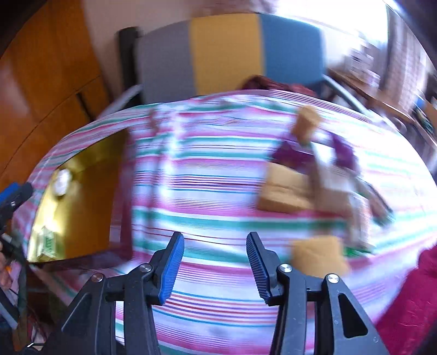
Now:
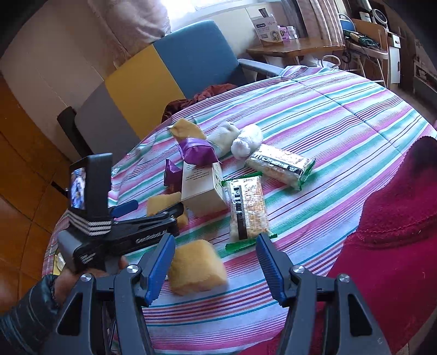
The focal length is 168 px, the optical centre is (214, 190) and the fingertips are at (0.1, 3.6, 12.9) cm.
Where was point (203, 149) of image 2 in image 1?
[349, 151]
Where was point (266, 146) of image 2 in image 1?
[365, 175]
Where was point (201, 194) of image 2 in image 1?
[343, 192]
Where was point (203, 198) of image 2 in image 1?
[337, 196]
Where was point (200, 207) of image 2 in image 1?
[329, 201]
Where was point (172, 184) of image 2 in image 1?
[286, 161]
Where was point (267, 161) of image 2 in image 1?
[371, 189]
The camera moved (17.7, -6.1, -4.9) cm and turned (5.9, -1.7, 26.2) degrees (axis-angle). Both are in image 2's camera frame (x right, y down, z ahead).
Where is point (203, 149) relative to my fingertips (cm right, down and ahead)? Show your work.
Match in image 1: (349, 151)
Lens distortion: too large to triangulate
Depth ≈ 22.6 cm
Right of the camera ≈ -1.5 cm
Down from the camera ≈ -5.7 cm
From the fingertips = (right, down, depth) − fingertips = (-1.5, -5.7, 22.6) − (0.1, 3.6, 12.9) = (-1.6, -9.3, 9.7) cm
Between the fingers? no
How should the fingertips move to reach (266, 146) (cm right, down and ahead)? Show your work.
Match in image 1: (365, 175)
Lens distortion: too large to triangulate
Depth ≈ 26.8 cm
Right of the camera ≈ 8.7 cm
Down from the camera ≈ -7.5 cm
From the fingertips = (right, down, depth) − fingertips = (8.7, -7.5, 26.8) − (0.1, 3.6, 12.9) = (8.6, -11.1, 13.9) cm
Between the fingers? no
